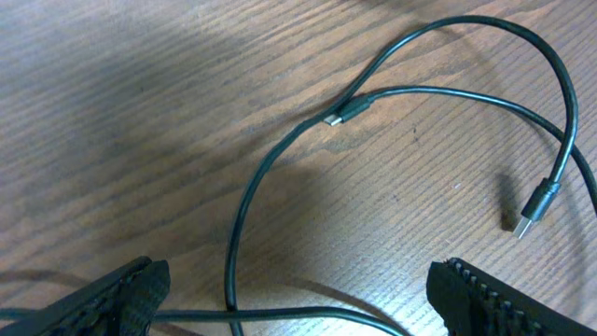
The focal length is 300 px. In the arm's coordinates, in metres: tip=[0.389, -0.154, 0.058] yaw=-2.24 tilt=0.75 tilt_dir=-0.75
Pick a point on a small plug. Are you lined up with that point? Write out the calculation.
Small plug: pixel (546, 191)
Going straight down, the gripper lands at: (288, 269)
Offset right in the image ≈ 0.137 m
Offset up in the image ≈ 0.042 m
Image right, in the arm's axes = (cos(yaw), sin(yaw)) = (cos(-2.24), sin(-2.24)) = (-0.620, -0.784)
Image up, in the arm's axes = (-sin(yaw), cos(yaw)) = (0.784, -0.620)
Move = offset right × image right + offset up × image up = 0.137 × (-0.620, -0.784) + 0.042 × (0.784, -0.620) = (-0.052, -0.133) m
New position = tip + move = (0.389, -0.154) + (-0.052, -0.133) = (0.337, -0.287) m
Distance to move = √((-0.052)² + (-0.133)²) = 0.143 m
Lined up (within 0.02 m)? 0.143 ≥ 0.02, so no
